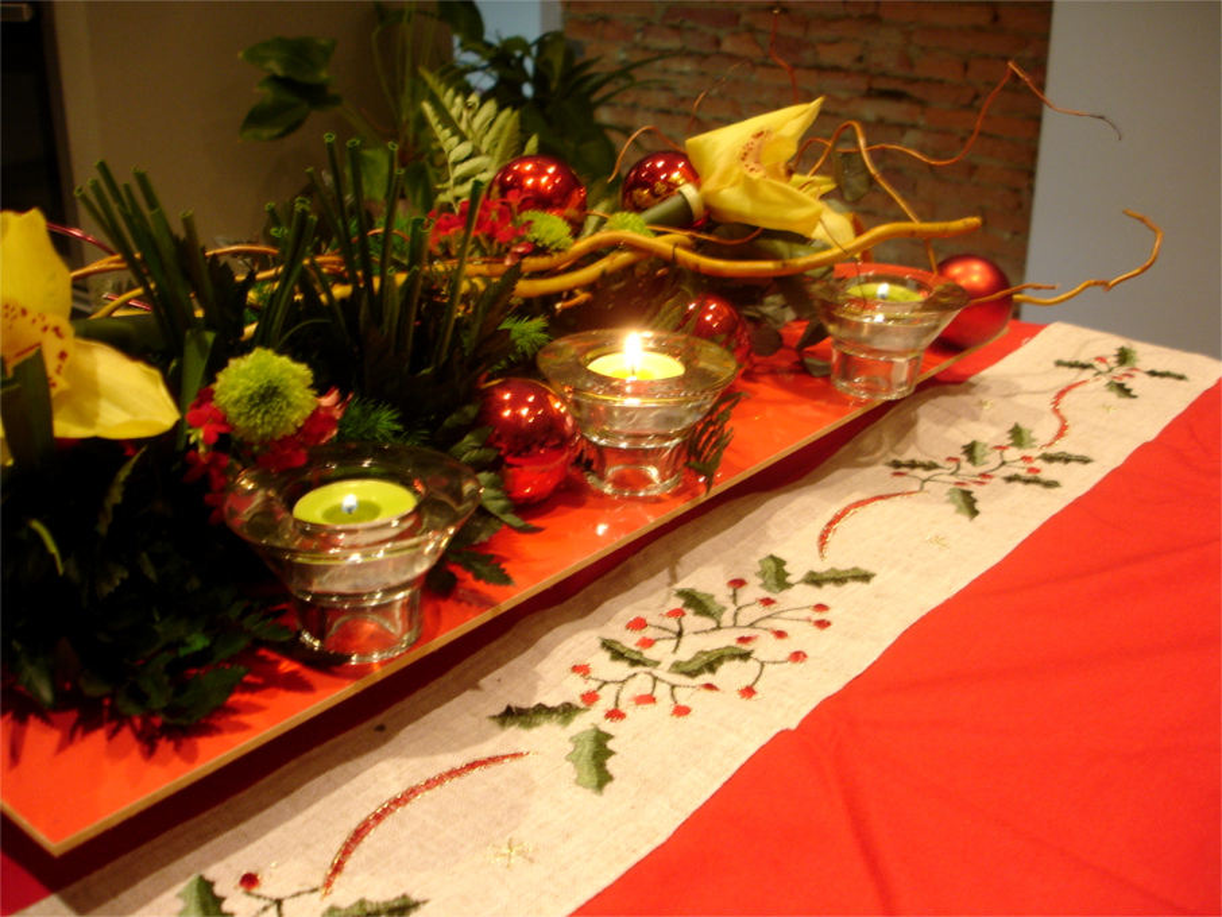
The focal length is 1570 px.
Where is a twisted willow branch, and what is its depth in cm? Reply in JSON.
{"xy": [639, 251], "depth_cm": 69.4}
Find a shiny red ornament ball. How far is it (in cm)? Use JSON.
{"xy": [529, 436], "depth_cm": 58.5}
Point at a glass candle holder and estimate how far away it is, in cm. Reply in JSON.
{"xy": [354, 538], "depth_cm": 48.8}
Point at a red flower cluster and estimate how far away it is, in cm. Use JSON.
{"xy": [247, 451], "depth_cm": 50.9}
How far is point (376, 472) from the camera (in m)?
0.529
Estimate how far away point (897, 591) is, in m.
0.609
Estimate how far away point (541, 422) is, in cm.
58.7
